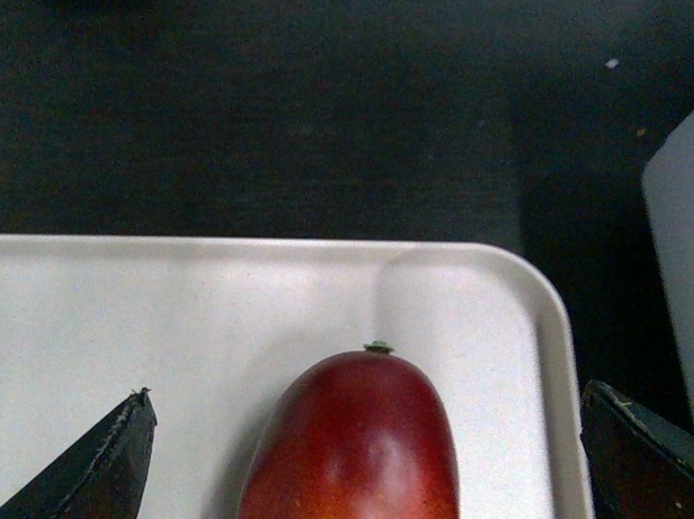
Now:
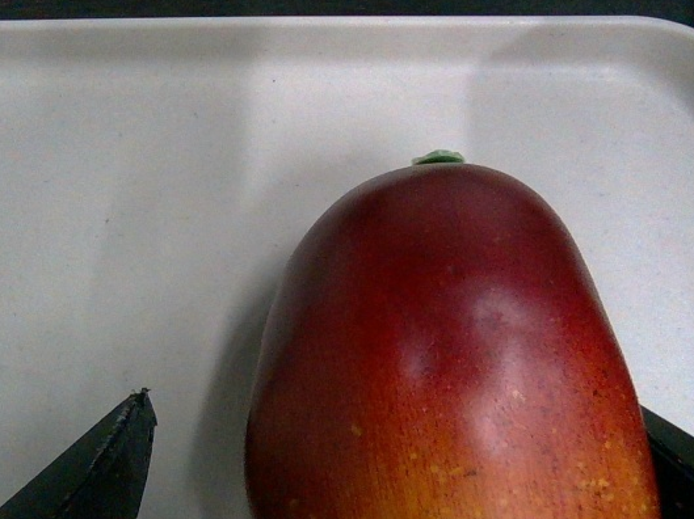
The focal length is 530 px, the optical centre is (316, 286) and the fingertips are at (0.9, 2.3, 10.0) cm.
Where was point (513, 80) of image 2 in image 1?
[404, 278]
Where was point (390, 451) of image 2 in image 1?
[313, 517]
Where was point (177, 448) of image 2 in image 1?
[200, 502]
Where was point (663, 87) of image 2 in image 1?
[498, 284]
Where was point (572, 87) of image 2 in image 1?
[442, 283]
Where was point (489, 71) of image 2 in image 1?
[388, 272]
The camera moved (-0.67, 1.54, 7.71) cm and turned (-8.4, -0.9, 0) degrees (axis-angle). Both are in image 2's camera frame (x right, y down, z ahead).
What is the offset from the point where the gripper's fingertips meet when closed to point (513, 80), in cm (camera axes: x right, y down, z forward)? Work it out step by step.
In image 1: (404, 278)
Lens distortion: small
Without the rotation = (404, 278) rotated by (8.4, 0.9, 0) degrees = (414, 199)
Disparity in y = 199 - 80 = 119 px
Pixels from centre = 199 - 286 = -87 px
Depth = (focal length · move down - pixels from centre · move ahead) / disparity = (530 · 1.54 - (-87) · 7.71) / 119 = (816.2 - (-670.77)) / 119 = 1486.97 / 119 = 12.5 cm
Right of the camera = (x - centre x) · depth / focal length = (513 - 316) · 12.5 / 530 = 4.6 cm
Down from the camera = (y - centre y) · depth / focal length = (80 - 286) · 12.5 / 530 = -4.9 cm
Offset = (right, down, depth) - fingertips = (4.6, -4.9, 12.5) - (0.9, 2.3, 10.0) = (3.7, -7.2, 2.5) cm
Between the fingers? no
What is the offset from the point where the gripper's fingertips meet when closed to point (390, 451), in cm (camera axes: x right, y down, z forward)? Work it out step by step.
In image 1: (313, 517)
Lens distortion: small
Without the rotation = (313, 517) rotated by (8.4, 0.9, 0) degrees = (321, 430)
Disparity in x = 321 - 390 = -69 px
Pixels from centre = 321 - 316 = 5 px
Depth = (focal length · move right - pixels from centre · move ahead) / disparity = (530 · (-0.67) - 5 · 7.71) / (-69) = (-355.1 - 38.55) / (-69) = -393.65 / (-69) = 5.7 cm
Right of the camera = (x - centre x) · depth / focal length = (390 - 316) · 5.7 / 530 = 0.8 cm
Down from the camera = (y - centre y) · depth / focal length = (451 - 286) · 5.7 / 530 = 1.8 cm
Offset = (right, down, depth) - fingertips = (0.8, 1.8, 5.7) - (0.9, 2.3, 10.0) = (-0.1, -0.5, -4.3) cm
Between the fingers? no
